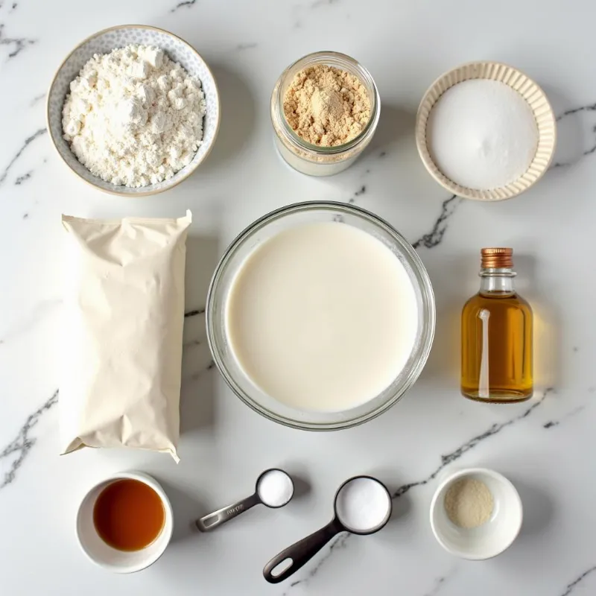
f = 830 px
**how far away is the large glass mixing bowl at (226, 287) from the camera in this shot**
Close to 66.6 cm.

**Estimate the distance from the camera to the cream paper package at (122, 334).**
It's about 67.3 cm away.

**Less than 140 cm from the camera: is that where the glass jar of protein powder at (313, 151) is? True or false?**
true

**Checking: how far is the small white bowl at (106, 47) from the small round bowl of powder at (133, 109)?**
~7.4 cm

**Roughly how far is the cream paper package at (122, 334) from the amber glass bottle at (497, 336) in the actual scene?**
It's about 30.8 cm.

